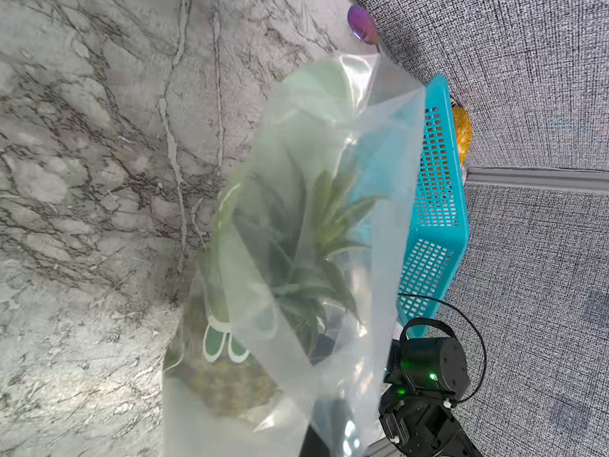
(1) Depth to the surface at column 437, row 33, please. Use millimetres. Leave out the unit.
Solution: 483
(2) From where this photo was taken, how far away is the surface at column 563, row 183 (millimetres)? Leave out the unit.
Solution: 722
(3) Would the surface at column 175, row 280 be more than 400 mm from the camera in this shot? Reply YES or NO.
Solution: NO
